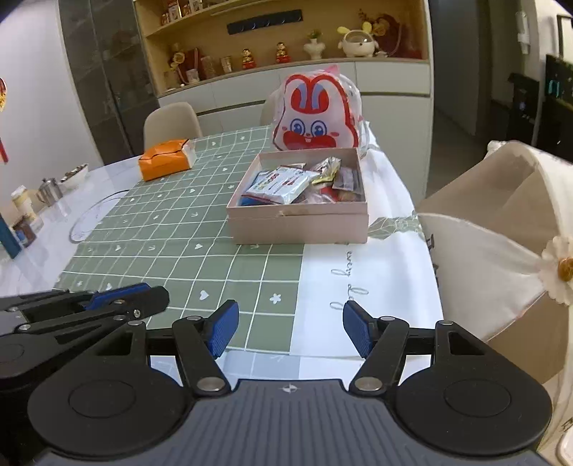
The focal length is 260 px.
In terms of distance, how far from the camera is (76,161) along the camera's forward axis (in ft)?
5.316

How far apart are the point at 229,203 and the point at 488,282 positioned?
0.389 meters

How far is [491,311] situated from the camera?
27.1cm

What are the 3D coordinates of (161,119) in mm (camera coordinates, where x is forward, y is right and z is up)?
(1388, -778, 751)

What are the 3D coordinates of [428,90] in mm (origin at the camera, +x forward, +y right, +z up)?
(1165, 779, 836)

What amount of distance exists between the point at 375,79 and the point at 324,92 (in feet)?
3.311

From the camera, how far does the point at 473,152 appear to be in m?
2.185

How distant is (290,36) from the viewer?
4.325 ft

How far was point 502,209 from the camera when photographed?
1.640ft

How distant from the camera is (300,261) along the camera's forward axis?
36.5 centimetres

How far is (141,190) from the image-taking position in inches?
26.00

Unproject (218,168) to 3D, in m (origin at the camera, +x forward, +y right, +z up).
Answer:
(0.665, -0.181, 0.190)

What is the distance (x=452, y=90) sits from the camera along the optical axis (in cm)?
252.2

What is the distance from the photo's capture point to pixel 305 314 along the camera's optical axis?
0.300 meters

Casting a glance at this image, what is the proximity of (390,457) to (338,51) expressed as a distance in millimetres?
1795

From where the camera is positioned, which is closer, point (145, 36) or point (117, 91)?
point (145, 36)

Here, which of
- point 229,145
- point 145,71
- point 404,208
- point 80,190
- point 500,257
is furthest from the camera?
point 145,71

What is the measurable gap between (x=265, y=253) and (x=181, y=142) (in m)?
0.511

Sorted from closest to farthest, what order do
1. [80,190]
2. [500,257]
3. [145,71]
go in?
[500,257] → [80,190] → [145,71]

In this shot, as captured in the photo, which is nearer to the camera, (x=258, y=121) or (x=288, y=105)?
(x=288, y=105)

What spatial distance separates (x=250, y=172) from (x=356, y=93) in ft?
0.908

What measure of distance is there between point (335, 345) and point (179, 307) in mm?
210

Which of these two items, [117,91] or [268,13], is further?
[117,91]
